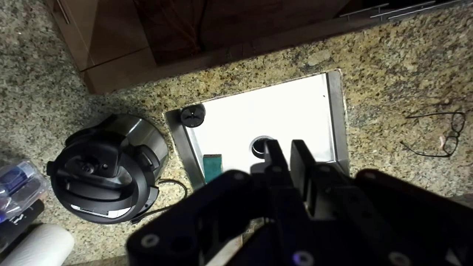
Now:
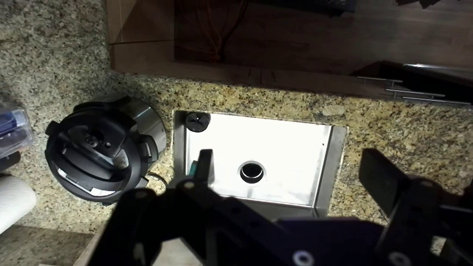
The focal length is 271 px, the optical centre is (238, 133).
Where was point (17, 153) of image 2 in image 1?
[39, 201]
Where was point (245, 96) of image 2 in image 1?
[226, 75]
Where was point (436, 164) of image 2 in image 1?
[445, 75]
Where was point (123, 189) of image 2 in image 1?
[137, 203]
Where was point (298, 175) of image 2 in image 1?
[310, 135]
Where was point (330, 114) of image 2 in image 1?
[316, 62]
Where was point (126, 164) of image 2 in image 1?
[130, 179]
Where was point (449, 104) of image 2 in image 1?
[439, 7]
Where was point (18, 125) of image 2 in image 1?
[28, 176]
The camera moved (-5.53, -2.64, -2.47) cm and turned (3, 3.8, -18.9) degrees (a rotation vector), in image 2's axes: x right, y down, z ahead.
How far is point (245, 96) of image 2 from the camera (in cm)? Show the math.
Same point in image 1: (226, 75)
Lens distortion: small
Corrected for the turn = (226, 75) rotated by (-3, -3.8, 18.9) degrees = (225, 86)
Shift in x = 225 - 245 = -20 px
Pixels from centre = 225 - 238 = -13 px
Depth = (focal length * move right - pixels from centre * move ahead) / shift = (271 * (-5.53) - (-13) * (-2.47)) / (-20) = (-1498.63 - 32.11) / (-20) = -1530.74 / (-20) = 76.5 cm
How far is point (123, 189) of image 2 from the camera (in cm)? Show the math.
Same point in image 1: (137, 203)
Lens distortion: small
Corrected for the turn = (137, 203) rotated by (-3, -3.8, 18.9) degrees = (94, 179)
Shift in x = 94 - 123 = -29 px
Pixels from centre = 94 - 238 = -144 px
Depth = (focal length * move right - pixels from centre * move ahead) / shift = (271 * (-5.53) - (-144) * (-2.47)) / (-29) = (-1498.63 - 355.68) / (-29) = -1854.31 / (-29) = 63.9 cm
